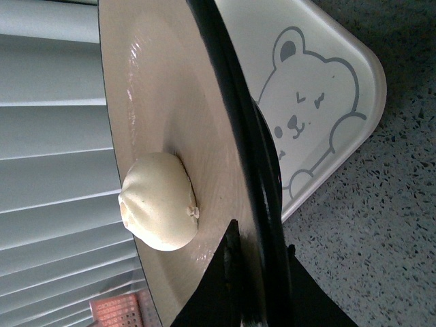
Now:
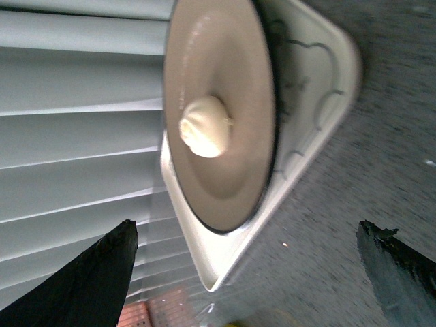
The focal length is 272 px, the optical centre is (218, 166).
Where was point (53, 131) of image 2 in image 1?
[70, 115]
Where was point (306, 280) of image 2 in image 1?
out of view
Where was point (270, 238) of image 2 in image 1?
hidden
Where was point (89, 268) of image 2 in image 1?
on the gripper
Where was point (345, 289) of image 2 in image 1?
out of view
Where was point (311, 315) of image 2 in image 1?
out of view
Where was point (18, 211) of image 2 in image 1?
[31, 193]
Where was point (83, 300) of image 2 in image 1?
on the gripper
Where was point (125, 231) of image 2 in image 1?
on the gripper
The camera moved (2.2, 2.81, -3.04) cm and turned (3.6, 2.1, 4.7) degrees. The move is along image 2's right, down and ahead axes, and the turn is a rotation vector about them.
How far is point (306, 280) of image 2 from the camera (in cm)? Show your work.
Same point in image 1: out of view, so can't triangulate
Depth ≈ 21.0 cm
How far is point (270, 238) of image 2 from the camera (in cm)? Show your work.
Same point in image 1: hidden, so can't triangulate
Depth ≈ 24.3 cm
